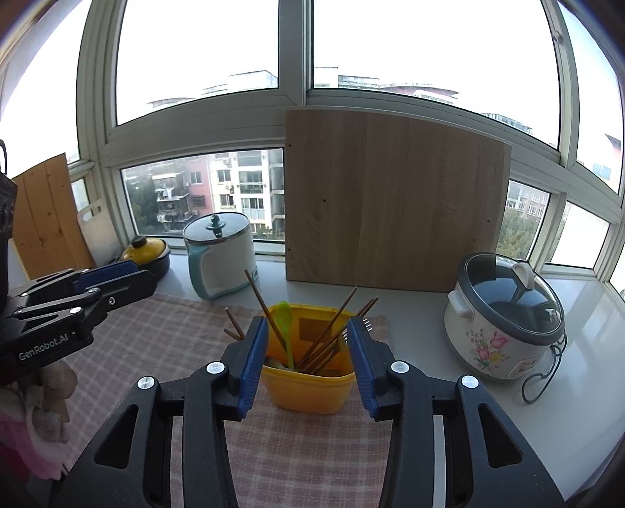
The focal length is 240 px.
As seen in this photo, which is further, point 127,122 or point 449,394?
point 127,122

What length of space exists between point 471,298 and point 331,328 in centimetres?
23.7

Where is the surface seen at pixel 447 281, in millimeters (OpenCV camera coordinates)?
(359, 56, 544)

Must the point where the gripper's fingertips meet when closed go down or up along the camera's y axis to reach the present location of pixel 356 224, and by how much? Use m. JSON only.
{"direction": "up", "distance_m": 0.115}

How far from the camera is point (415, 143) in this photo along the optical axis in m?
0.432

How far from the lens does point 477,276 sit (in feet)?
1.285

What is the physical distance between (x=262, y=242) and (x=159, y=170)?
1.408 ft

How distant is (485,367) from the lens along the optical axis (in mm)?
305

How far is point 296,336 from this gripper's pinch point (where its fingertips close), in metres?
0.244

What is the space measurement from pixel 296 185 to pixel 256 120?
186 millimetres

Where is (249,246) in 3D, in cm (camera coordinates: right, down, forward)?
(-13.8, -3.2, 56.1)

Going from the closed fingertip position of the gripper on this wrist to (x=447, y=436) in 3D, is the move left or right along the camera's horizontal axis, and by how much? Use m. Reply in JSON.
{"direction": "right", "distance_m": 0.046}

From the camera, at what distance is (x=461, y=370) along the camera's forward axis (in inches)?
14.08

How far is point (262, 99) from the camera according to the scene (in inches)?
17.97

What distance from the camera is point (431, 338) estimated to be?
435 millimetres

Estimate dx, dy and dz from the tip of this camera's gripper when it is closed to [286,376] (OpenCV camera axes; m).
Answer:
(-0.025, 0.089, 0.108)

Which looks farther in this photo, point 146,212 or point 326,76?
point 146,212

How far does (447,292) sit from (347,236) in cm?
31.3

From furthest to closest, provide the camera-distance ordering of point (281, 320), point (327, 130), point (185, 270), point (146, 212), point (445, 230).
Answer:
point (146, 212) > point (185, 270) > point (445, 230) > point (327, 130) > point (281, 320)

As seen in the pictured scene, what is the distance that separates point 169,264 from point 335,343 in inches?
21.85

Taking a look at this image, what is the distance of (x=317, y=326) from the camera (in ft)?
1.124

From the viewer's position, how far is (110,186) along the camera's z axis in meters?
0.616

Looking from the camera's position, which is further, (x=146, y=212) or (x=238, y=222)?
(x=146, y=212)

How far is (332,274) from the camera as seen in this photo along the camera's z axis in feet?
1.918

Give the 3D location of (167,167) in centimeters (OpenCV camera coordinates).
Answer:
(-44.8, -29.7, 63.3)

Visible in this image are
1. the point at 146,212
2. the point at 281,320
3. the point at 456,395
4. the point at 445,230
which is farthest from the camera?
the point at 146,212

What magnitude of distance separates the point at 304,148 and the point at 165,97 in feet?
1.522
